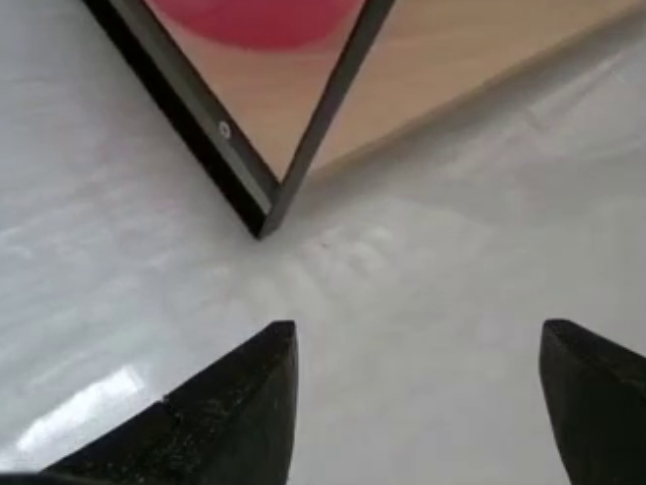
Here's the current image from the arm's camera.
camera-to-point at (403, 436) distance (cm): 26.5
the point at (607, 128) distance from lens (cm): 39.0
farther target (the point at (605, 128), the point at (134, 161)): point at (605, 128)
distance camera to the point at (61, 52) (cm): 29.2
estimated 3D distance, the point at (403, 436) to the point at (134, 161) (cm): 16.4
